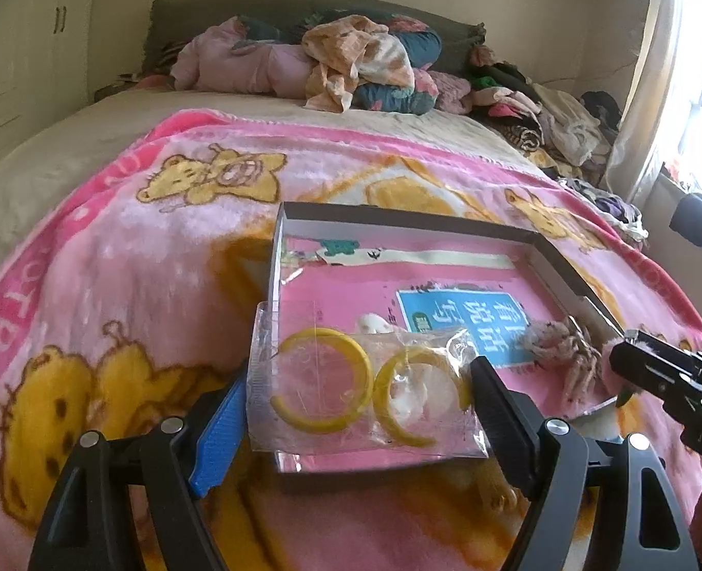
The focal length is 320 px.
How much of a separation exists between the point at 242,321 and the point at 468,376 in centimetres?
15.7

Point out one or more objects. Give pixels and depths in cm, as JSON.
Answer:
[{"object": "shallow open box", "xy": [405, 222], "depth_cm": 30.6}]

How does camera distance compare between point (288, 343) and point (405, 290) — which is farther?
point (405, 290)

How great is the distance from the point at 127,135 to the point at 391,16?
1.19 metres

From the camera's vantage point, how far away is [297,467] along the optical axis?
0.365ft

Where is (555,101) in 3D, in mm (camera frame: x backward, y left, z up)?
(-1324, -1187, 1077)

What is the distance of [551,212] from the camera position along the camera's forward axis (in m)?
0.51

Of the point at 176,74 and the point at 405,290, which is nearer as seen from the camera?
the point at 405,290

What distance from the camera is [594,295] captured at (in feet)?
0.83

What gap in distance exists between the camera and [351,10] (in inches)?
41.30

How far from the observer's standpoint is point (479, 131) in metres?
1.09

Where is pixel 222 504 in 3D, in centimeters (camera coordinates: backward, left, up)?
(-11.8, 6.4, -10.7)

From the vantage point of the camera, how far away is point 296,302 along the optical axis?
23.2 centimetres

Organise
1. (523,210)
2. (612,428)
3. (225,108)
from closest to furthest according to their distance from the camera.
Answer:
(612,428) < (523,210) < (225,108)

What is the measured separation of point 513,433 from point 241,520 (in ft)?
0.42

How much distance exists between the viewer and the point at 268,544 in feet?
0.35

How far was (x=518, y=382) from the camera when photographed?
0.20 meters

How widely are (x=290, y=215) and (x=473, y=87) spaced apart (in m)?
1.71
